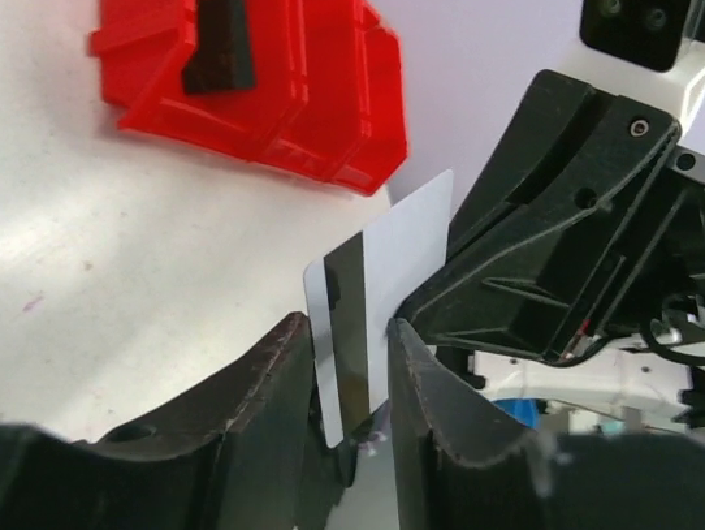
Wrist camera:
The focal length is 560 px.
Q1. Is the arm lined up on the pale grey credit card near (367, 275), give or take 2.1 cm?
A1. yes

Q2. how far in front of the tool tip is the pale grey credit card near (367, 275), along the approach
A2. 1.0 cm

